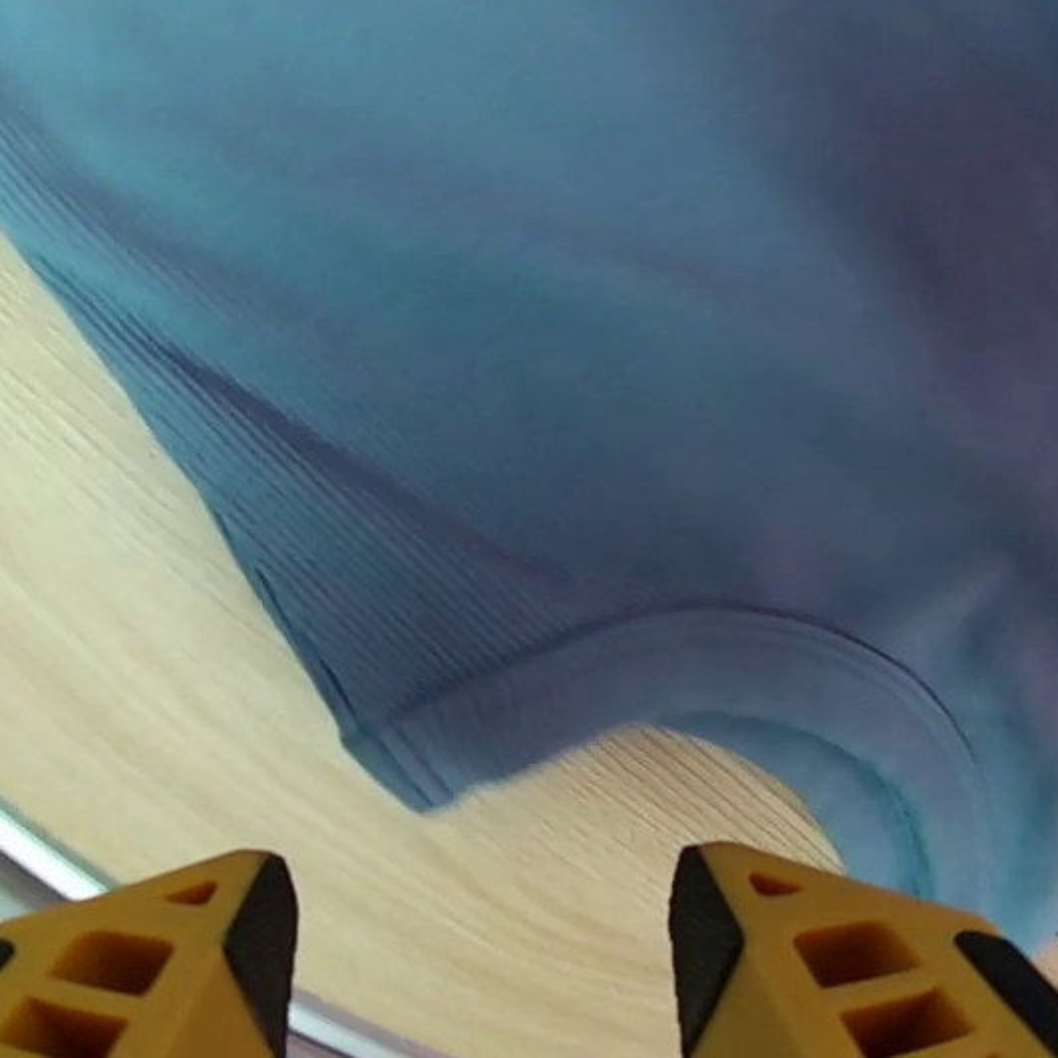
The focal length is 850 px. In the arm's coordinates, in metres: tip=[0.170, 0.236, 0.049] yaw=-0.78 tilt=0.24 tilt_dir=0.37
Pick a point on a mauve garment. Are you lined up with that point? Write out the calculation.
Mauve garment: at (663, 287)
Where the gripper would land: (458, 700)
Offset right in the picture ≈ 0.032 m
Offset up in the picture ≈ 0.066 m
Picture right, in the arm's axes = (cos(yaw), sin(yaw)) = (cos(-0.78), sin(-0.78)) = (0.711, -0.703)
Picture up, in the arm's axes = (-sin(yaw), cos(yaw)) = (0.703, 0.711)
Move = offset right * picture right + offset up * picture up = 0.032 * (0.711, -0.703) + 0.066 * (0.703, 0.711) = (0.069, 0.024) m
Goal = tip + move = (0.170, 0.236) + (0.069, 0.024) = (0.239, 0.260) m
Distance to move = sqrt(0.069^2 + 0.024^2) = 0.073 m
Lined up (within 0.02 m)? 0.073 >= 0.02, so no
